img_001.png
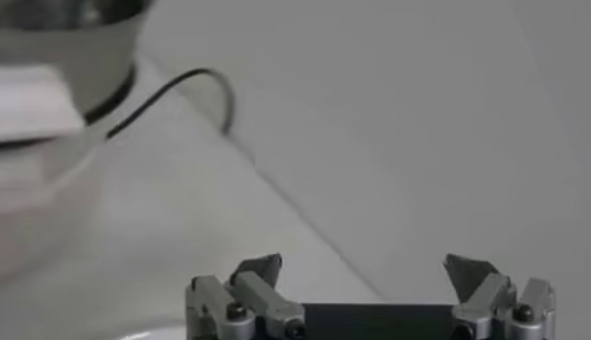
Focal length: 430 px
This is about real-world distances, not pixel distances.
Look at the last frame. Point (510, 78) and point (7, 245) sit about 16.5 inches from each other.
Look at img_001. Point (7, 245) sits 13.8 inches from the camera.
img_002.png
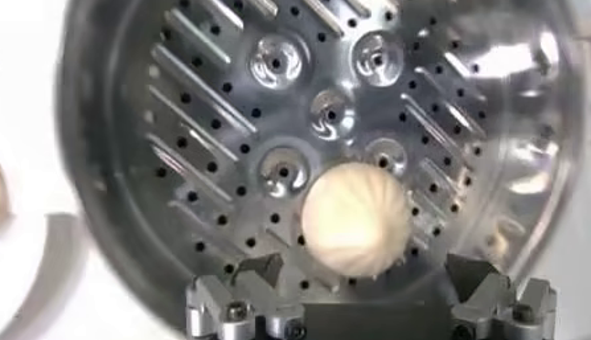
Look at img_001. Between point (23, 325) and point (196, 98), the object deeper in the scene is point (196, 98).
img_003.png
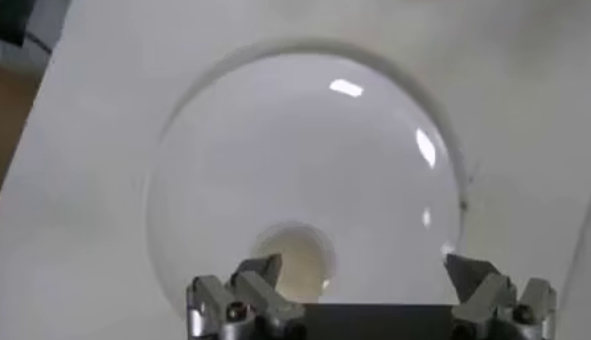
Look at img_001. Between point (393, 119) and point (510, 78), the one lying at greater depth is point (393, 119).
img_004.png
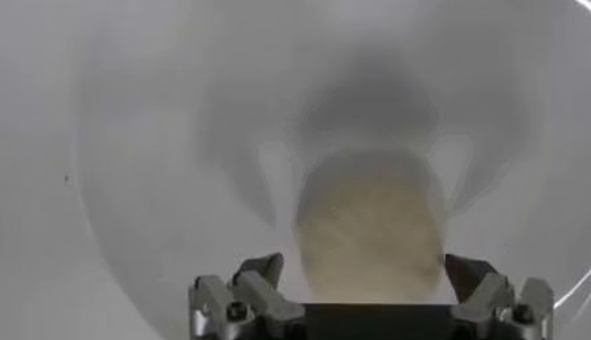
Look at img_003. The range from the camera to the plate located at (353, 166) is 17.4 inches.
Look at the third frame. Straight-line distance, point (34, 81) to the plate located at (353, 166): 41.0 inches.
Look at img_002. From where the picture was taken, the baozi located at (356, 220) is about 10.5 inches away.
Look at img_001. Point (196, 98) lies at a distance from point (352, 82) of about 8.5 inches.
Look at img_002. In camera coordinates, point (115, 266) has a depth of 8.6 inches.
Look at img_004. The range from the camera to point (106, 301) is 10.2 inches.
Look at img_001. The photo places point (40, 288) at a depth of 13.3 inches.
